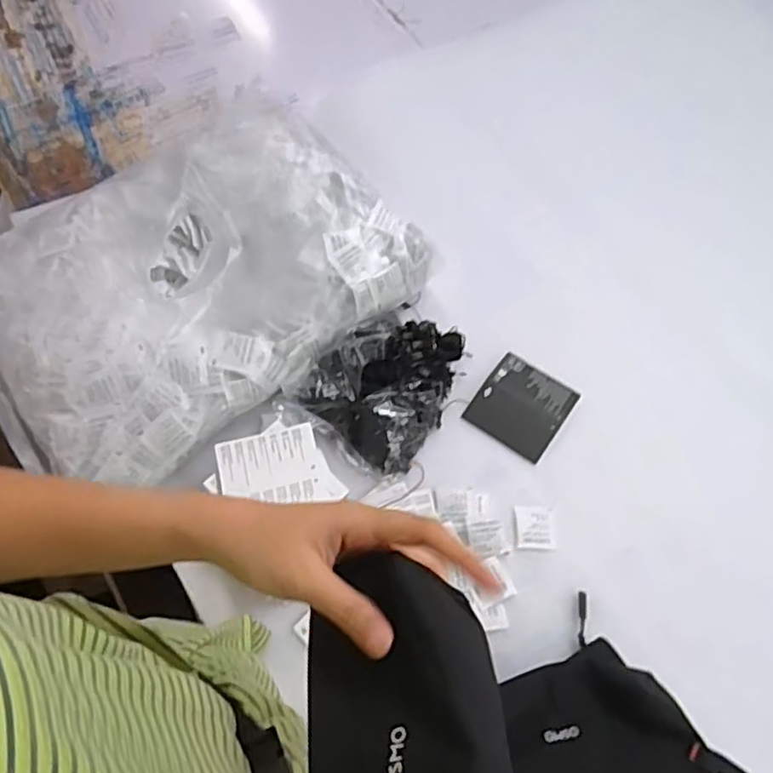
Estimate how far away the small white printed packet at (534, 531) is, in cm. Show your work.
Edge pixels: (534, 506), (534, 550)
Real size ~ 4.2 cm
Size in pixels = 550 - 506 = 44 px
Focal length ~ 650 px
Depth = focal length * real size / size in pixels = 650 * 4.2 / 44 = 62.0 cm
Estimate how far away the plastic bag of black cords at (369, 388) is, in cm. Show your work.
Edge pixels: (454, 328), (357, 461)
Real size ~ 16.6 cm
Size in pixels = sqrt((454 - 357)**2 + (461 - 328)**2) = 165 px
Depth = focal length * real size / size in pixels = 650 * 16.6 / 165 = 65.4 cm
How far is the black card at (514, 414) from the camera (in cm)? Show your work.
Edge pixels: (484, 381), (559, 430)
Real size ~ 9.3 cm
Size in pixels = sqrt((559 - 484)**2 + (430 - 381)**2) = 90 px
Depth = focal length * real size / size in pixels = 650 * 9.3 / 90 = 67.2 cm
